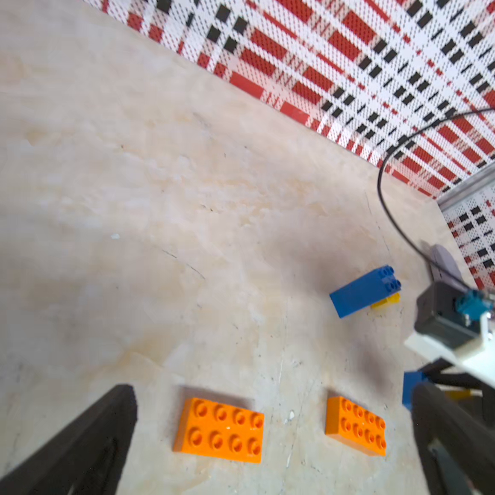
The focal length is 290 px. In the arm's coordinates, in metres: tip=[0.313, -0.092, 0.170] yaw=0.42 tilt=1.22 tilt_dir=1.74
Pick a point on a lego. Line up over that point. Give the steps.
Lego: pixel (219, 429)
Spot straight below the gripper: (143, 442)
Gap right in the image ≈ 0.047 m
Gap up in the image ≈ 0.007 m
Image right, in the arm's axes = (cos(yaw), sin(yaw)) = (cos(0.42), sin(0.42)) = (0.913, 0.408)
Image up, in the arm's axes = (-sin(yaw), cos(yaw)) = (-0.408, 0.913)
Move = gap right × image right + gap up × image up = 0.047 × (0.913, 0.408) + 0.007 × (-0.408, 0.913) = (0.040, 0.026) m
Goal = tip + move = (0.313, -0.092) + (0.040, 0.026) = (0.353, -0.066) m
Length of the move = √(0.040² + 0.026²) = 0.048 m
Lined up before moving (within 0.02 m)? 0.048 ≥ 0.02, so no
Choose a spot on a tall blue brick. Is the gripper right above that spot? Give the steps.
Tall blue brick: pixel (376, 285)
Spot straight below the gripper: (143, 442)
Gap right in the image ≈ 0.202 m
Gap up in the image ≈ 0.144 m
Image right, in the arm's axes = (cos(yaw), sin(yaw)) = (cos(0.42), sin(0.42)) = (0.913, 0.408)
Image up, in the arm's axes = (-sin(yaw), cos(yaw)) = (-0.408, 0.913)
Move = gap right × image right + gap up × image up = 0.202 × (0.913, 0.408) + 0.144 × (-0.408, 0.913) = (0.126, 0.214) m
Goal = tip + move = (0.313, -0.092) + (0.126, 0.214) = (0.439, 0.122) m
Length of the move = √(0.126² + 0.214²) = 0.248 m
Lined up (within 0.02 m)? 0.248 ≥ 0.02, so no
